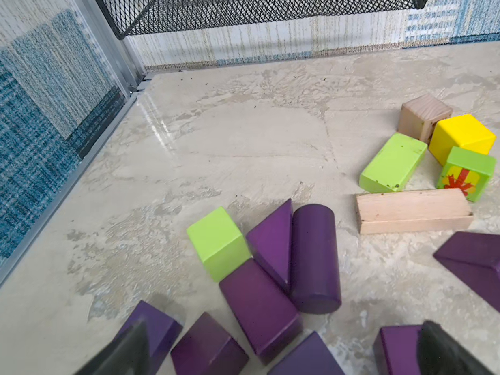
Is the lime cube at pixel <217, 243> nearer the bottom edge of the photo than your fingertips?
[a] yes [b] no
b
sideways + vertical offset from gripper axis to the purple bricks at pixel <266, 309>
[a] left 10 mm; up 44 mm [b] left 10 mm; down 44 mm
b
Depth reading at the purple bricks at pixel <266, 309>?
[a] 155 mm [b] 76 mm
a
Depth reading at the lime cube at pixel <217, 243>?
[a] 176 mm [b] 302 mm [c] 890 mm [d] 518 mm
a
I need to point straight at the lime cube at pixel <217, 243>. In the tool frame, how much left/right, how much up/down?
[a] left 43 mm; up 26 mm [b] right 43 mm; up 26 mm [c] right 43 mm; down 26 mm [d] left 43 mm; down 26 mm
d
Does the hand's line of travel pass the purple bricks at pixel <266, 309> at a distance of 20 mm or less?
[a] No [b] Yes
a
